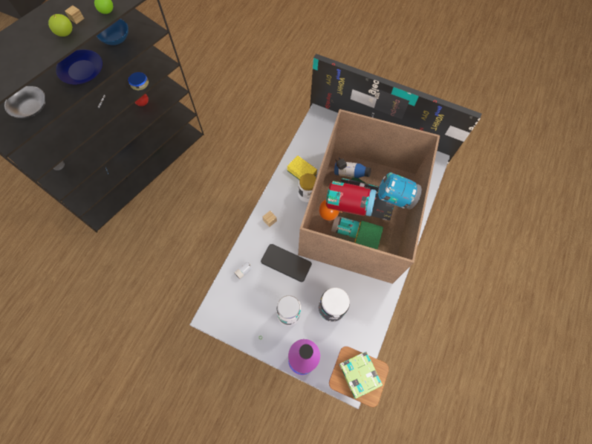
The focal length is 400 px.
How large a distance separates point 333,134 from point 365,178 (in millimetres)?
246

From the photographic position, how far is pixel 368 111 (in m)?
1.36

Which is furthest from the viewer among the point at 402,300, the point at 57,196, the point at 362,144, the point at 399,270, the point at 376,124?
the point at 402,300

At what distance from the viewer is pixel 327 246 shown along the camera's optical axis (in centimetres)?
107.5

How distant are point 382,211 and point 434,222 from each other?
121.1 centimetres

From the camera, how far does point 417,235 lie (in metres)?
1.02

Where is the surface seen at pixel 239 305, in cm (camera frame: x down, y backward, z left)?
(24.4, -116.2, 16.5)

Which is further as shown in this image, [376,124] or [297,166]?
[297,166]

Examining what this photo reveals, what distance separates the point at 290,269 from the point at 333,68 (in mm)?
650

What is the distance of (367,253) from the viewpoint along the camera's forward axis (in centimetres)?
103.5

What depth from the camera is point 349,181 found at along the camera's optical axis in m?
1.20

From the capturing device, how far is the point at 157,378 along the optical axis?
192.7 cm

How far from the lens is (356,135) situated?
1.25m

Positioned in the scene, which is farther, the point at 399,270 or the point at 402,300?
the point at 402,300

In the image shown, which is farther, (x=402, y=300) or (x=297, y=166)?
(x=402, y=300)

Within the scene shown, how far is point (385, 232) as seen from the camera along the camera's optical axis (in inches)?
49.41

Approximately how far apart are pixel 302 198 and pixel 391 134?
1.103 ft

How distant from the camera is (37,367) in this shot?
1938mm

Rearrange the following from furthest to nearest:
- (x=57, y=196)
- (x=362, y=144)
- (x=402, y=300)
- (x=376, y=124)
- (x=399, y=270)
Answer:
(x=402, y=300) > (x=57, y=196) > (x=362, y=144) > (x=376, y=124) > (x=399, y=270)

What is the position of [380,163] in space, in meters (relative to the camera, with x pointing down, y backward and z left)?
(-0.200, -1.345, -0.289)

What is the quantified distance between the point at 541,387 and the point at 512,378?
0.14 metres

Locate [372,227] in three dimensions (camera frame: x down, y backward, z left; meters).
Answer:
(0.016, -1.178, -0.228)

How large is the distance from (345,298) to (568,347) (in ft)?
5.35
